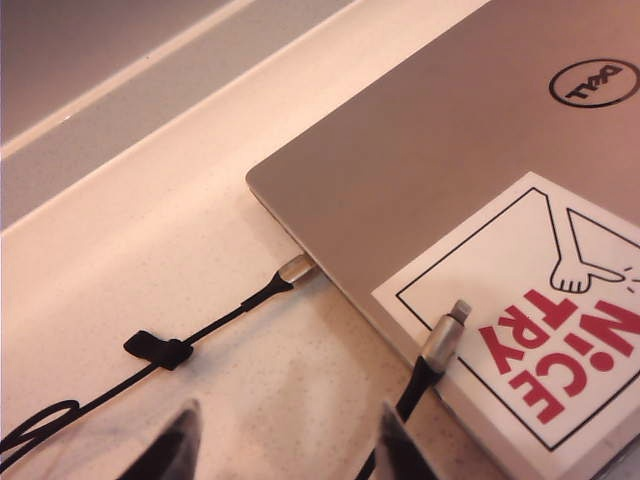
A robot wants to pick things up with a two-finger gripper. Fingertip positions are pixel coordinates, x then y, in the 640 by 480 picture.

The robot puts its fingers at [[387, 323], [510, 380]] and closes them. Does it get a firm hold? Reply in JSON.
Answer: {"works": true}

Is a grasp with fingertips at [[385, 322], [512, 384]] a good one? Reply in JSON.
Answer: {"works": true}

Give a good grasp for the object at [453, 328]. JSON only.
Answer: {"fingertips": [[402, 336], [483, 375]]}

